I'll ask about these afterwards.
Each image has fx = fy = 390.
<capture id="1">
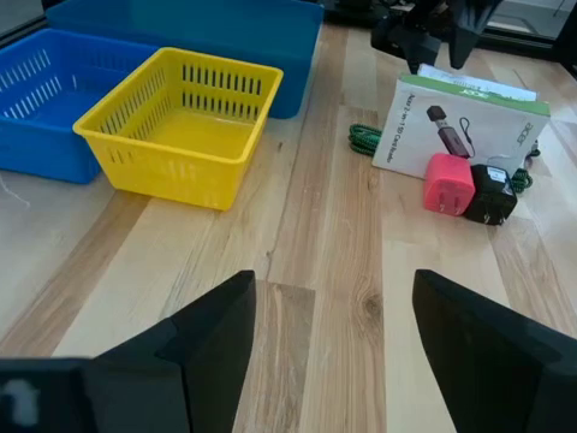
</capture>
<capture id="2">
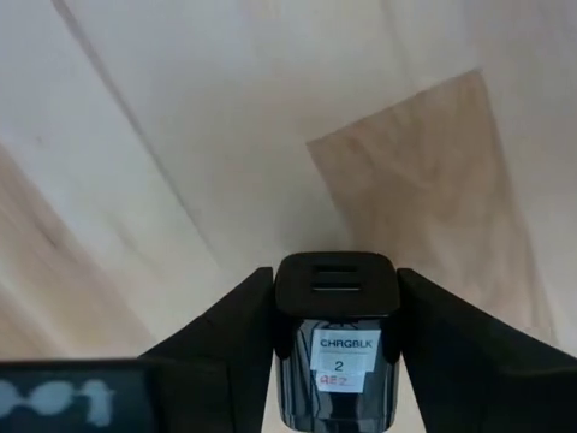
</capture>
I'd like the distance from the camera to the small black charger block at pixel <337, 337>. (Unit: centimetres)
About 8.5 centimetres

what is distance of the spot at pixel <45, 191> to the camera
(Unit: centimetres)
About 12.8 centimetres

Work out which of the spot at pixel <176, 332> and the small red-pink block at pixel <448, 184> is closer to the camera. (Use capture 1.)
The spot at pixel <176, 332>

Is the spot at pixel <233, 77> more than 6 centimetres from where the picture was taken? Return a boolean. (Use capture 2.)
True

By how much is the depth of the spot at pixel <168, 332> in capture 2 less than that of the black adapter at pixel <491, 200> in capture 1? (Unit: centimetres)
14.4 centimetres

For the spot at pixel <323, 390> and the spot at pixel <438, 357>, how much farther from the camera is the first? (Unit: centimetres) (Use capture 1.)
About 11.2 centimetres

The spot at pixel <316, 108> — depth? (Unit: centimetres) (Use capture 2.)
About 10.1 centimetres

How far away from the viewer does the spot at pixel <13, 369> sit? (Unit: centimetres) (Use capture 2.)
About 3.6 centimetres

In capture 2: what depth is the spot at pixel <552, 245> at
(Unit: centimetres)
About 10.5 centimetres

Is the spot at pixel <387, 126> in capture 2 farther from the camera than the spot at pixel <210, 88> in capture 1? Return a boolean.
False

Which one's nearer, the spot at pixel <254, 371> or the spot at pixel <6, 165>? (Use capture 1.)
The spot at pixel <254, 371>

